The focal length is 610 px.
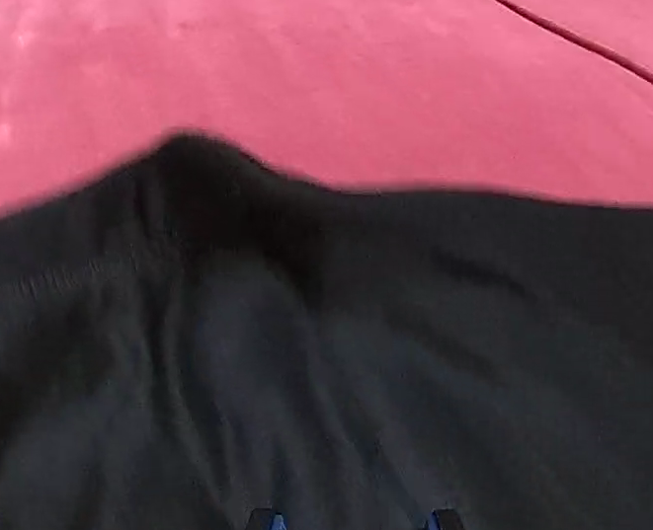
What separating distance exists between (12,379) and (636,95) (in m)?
0.35

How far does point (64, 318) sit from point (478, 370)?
104 millimetres

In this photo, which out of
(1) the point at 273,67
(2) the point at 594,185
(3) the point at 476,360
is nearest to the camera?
(3) the point at 476,360

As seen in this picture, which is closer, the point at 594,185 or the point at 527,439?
the point at 527,439

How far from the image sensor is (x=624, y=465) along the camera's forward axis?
12.7 cm

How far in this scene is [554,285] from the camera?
16.3 centimetres

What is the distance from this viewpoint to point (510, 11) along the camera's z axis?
1.268ft

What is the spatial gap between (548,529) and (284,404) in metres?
0.07

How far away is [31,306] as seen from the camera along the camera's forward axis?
0.468ft

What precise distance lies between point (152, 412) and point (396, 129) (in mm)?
164

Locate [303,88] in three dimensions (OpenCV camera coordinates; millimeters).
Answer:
(-11, -81, 269)

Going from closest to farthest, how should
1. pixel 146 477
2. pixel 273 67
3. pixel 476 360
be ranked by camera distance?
pixel 146 477, pixel 476 360, pixel 273 67

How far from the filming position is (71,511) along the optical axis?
0.11m

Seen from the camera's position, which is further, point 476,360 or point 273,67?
point 273,67

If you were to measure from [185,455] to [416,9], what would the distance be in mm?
326

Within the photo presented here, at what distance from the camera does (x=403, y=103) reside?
26.8 centimetres

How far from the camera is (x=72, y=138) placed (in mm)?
230

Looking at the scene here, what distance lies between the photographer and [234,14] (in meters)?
0.33

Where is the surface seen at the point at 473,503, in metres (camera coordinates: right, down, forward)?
(0.031, 0.050, 0.120)

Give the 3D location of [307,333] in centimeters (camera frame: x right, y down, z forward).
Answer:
(-0.5, 1.7, 14.7)

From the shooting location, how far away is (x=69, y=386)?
0.13m

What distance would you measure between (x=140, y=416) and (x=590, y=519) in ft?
0.34
